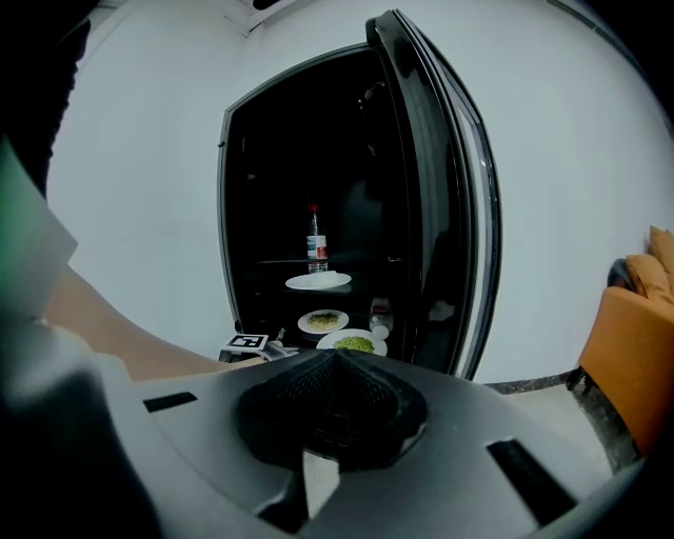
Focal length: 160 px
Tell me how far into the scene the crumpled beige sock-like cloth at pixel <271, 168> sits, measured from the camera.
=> I can't see the crumpled beige sock-like cloth here.
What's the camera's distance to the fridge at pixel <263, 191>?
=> Approximately 0.35 m.
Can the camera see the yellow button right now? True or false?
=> False
